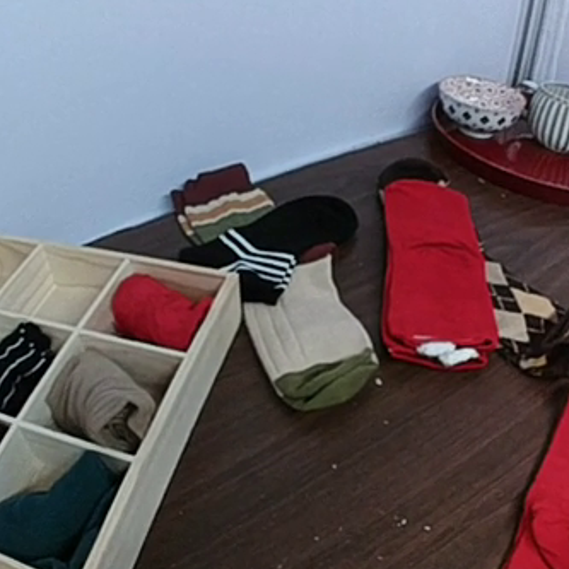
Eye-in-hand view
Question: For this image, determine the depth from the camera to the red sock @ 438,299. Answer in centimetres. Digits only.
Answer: 45.2

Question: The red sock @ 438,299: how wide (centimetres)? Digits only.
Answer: 8.3

